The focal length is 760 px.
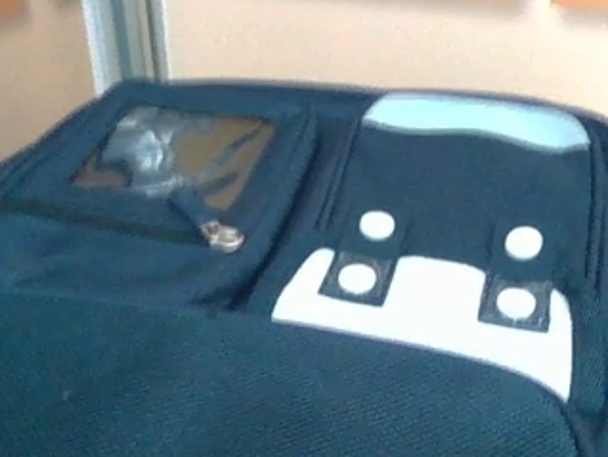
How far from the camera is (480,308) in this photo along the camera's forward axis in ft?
0.878

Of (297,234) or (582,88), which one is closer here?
(297,234)

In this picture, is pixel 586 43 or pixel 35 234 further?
pixel 586 43

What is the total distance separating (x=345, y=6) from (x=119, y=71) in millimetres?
146

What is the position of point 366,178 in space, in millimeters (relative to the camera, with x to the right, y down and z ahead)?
(28, -21, 337)

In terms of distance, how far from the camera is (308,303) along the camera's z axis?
27.3 centimetres

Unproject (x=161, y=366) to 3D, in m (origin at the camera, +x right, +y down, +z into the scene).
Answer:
(-0.042, 0.041, 0.222)

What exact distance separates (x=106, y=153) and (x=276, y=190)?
87 millimetres

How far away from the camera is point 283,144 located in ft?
1.188

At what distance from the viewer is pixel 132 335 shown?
23.7 cm

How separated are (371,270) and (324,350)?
0.063m

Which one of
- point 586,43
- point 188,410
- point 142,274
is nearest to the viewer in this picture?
point 188,410

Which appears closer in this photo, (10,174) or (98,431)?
(98,431)

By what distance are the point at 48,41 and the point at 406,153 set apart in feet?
0.732

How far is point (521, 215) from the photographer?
309 millimetres

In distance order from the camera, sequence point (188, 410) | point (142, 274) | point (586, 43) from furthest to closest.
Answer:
point (586, 43)
point (142, 274)
point (188, 410)

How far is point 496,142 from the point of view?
0.352m

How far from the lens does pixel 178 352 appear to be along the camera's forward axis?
0.747 feet

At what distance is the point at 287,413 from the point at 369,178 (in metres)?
0.154

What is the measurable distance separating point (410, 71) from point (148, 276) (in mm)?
255

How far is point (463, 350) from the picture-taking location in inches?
9.77

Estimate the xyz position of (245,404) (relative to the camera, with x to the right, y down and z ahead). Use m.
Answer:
(-0.016, 0.049, 0.207)

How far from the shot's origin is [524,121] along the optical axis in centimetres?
36.2
